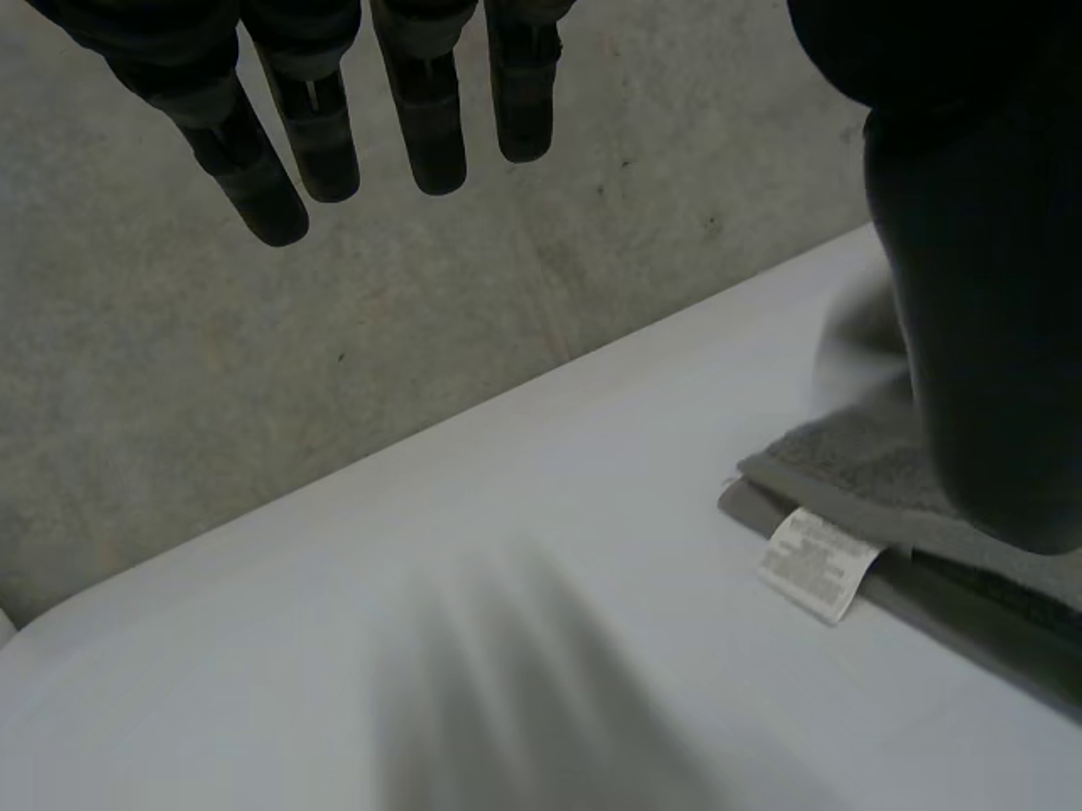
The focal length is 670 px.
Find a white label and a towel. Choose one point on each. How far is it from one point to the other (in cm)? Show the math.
White label: at (815, 566), depth ≈ 27.3 cm
Towel: at (846, 482), depth ≈ 29.3 cm
Difference in the image plane ≈ 3.9 cm
Depth difference = 29.3 - 27.3 = 2.0 cm
Distance = sqrt(difference in the image plane^2 + depth difference^2) = sqrt(3.9^2 + 2.0^2) = 4.4 cm
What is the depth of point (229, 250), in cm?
59.1
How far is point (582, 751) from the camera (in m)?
0.230
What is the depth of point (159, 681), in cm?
36.9
